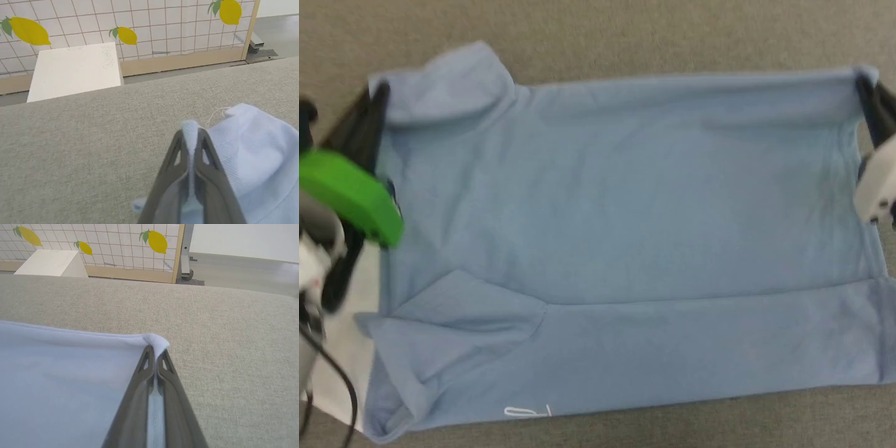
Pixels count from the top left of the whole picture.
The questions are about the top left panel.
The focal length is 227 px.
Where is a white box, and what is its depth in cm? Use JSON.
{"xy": [74, 70], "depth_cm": 61.4}
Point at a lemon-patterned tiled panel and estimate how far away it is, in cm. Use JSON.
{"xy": [73, 3], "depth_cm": 59.1}
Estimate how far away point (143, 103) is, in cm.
23.6
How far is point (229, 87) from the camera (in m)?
0.253
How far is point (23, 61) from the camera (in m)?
0.672
